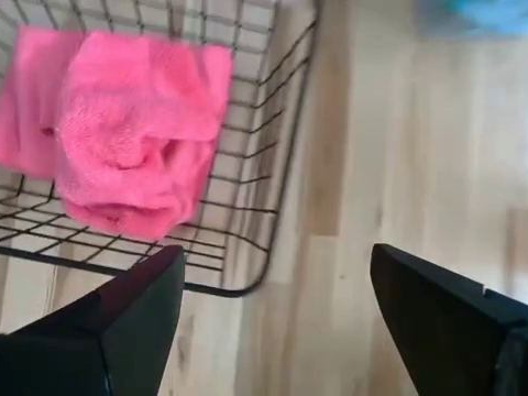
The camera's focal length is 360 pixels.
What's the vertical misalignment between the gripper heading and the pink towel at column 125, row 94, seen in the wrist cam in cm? Offset is 3.5 cm up.
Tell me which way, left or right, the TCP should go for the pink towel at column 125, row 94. I'm going with left.
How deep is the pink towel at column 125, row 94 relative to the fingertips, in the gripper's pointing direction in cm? Close to 18.6 cm.
